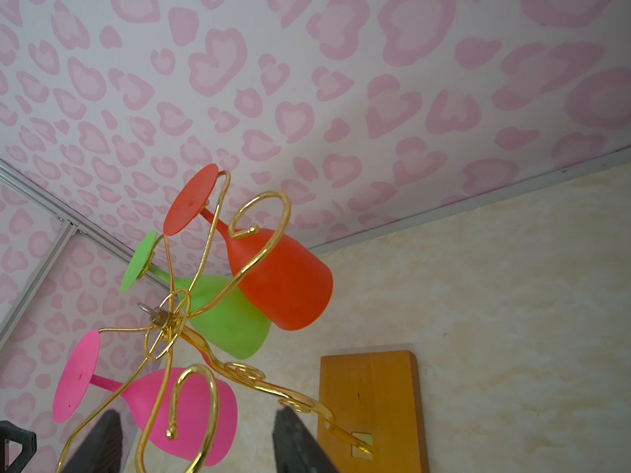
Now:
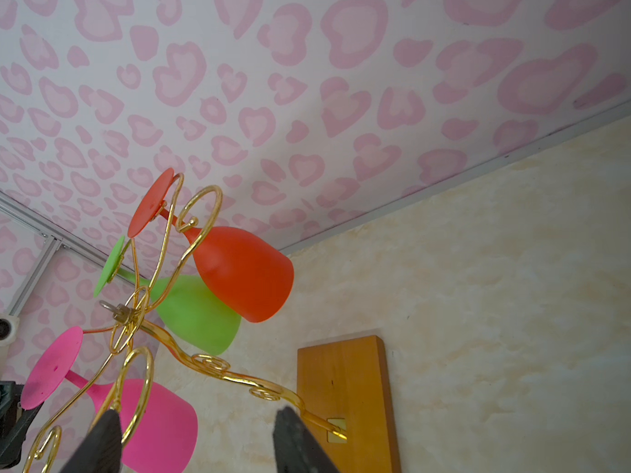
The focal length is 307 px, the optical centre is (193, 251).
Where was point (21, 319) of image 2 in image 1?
[35, 303]
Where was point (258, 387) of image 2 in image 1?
[288, 398]
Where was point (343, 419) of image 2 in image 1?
[370, 434]
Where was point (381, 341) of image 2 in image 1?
[414, 357]
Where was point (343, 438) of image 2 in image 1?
[369, 454]
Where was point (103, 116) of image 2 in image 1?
[132, 101]
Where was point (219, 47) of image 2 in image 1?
[263, 36]
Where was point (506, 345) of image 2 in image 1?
[557, 375]
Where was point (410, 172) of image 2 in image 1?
[453, 180]
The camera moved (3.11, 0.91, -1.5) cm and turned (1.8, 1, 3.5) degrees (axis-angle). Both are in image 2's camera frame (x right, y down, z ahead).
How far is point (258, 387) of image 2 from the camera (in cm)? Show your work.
Same point in image 1: (288, 398)
Lens distortion: small, but non-square pixels can throw off triangulation
Depth ≈ 30.7 cm
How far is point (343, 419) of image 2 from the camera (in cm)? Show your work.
Same point in image 1: (370, 434)
Lens distortion: small, but non-square pixels can throw off triangulation
Depth ≈ 37.3 cm
